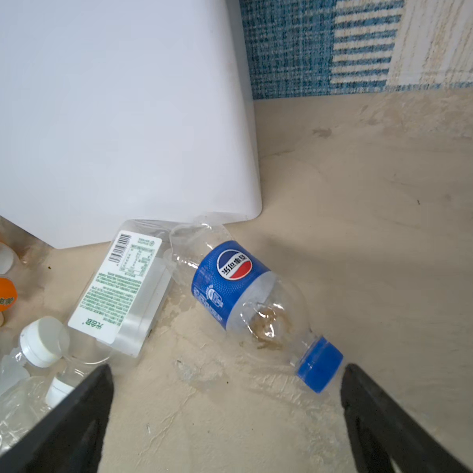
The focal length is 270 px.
Please check if the fingers are aligned to the bottle at <257, 304> within 2.1 centimetres.
(A) Yes
(B) No
Answer: (B)
In this image, how far are the gripper's fingertips from the blue label?
(A) 11 centimetres
(B) 21 centimetres
Answer: (A)
How far is the bottle at <257, 304> beyond where the jaws currently end, along the gripper axis?
(A) 85 centimetres
(B) 18 centimetres
(C) 8 centimetres
(D) 39 centimetres
Answer: (C)
